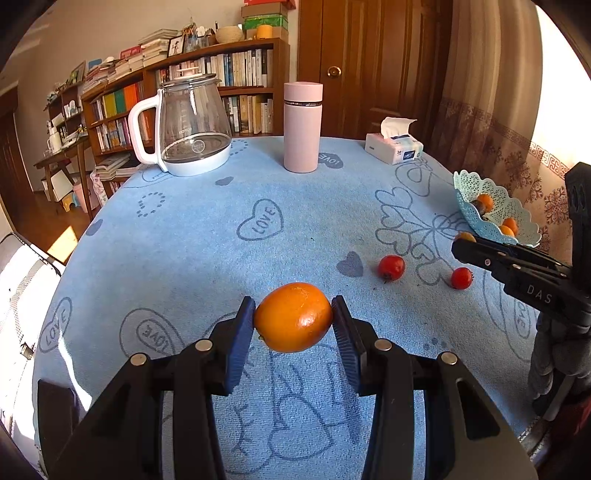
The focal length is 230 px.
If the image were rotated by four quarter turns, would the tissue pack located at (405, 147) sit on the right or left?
Right.
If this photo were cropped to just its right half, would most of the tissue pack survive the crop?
Yes.
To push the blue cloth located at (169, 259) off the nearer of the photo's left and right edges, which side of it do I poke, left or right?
Right.
